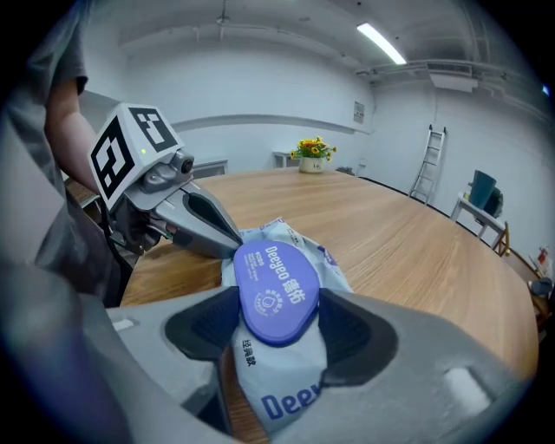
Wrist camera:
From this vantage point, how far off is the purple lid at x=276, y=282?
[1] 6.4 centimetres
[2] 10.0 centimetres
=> 2
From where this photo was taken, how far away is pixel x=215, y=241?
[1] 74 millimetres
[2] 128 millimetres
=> 2
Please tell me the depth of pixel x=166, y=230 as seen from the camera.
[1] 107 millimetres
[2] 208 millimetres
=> 1
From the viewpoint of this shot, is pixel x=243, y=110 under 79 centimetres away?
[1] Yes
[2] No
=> 2
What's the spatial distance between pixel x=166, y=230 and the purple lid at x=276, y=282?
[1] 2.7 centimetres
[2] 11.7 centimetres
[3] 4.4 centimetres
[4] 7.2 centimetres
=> 2
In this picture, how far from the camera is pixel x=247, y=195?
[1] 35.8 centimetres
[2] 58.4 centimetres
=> 1
